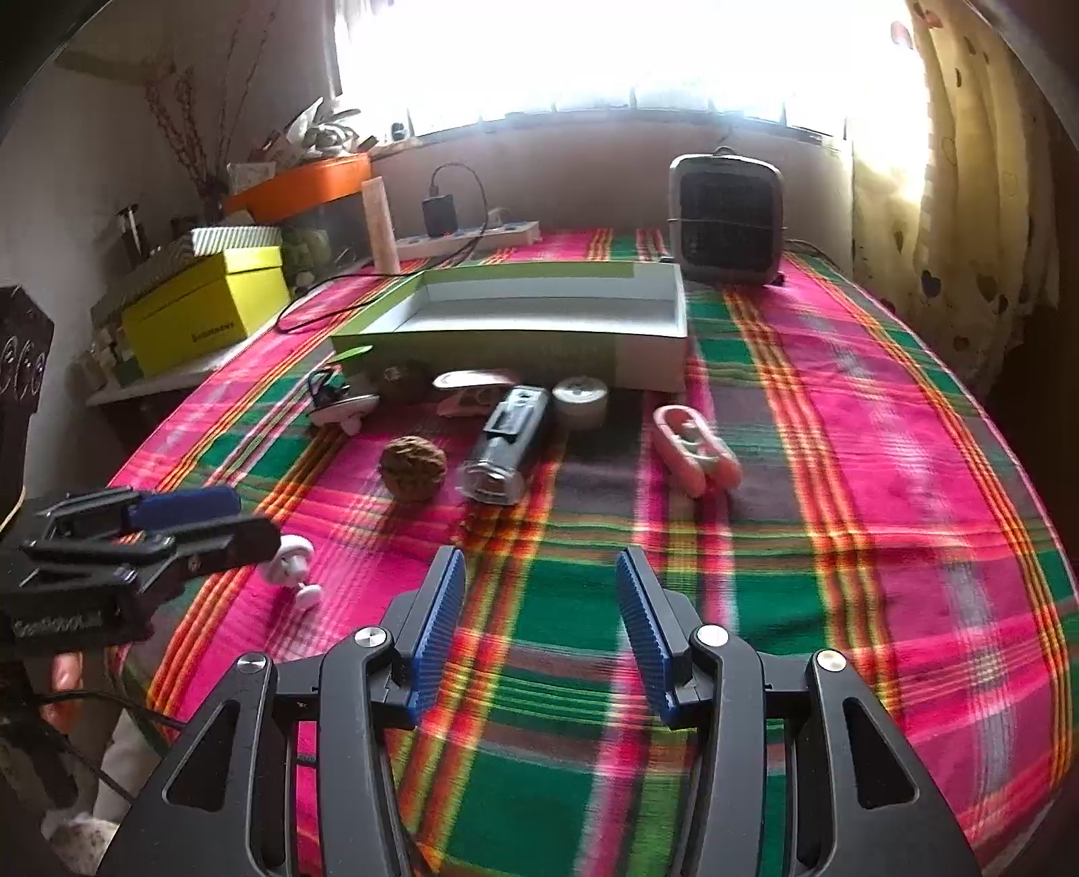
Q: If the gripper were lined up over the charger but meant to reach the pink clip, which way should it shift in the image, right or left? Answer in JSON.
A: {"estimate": "right"}
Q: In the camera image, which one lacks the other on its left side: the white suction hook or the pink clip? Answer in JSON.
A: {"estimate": "the white suction hook"}
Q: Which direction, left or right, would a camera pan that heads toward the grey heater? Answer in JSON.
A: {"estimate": "right"}
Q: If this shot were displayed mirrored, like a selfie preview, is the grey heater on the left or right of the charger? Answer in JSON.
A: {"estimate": "left"}
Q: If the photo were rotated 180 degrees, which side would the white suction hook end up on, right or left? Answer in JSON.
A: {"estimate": "right"}
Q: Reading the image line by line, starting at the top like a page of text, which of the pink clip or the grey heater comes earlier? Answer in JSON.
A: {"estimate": "the grey heater"}
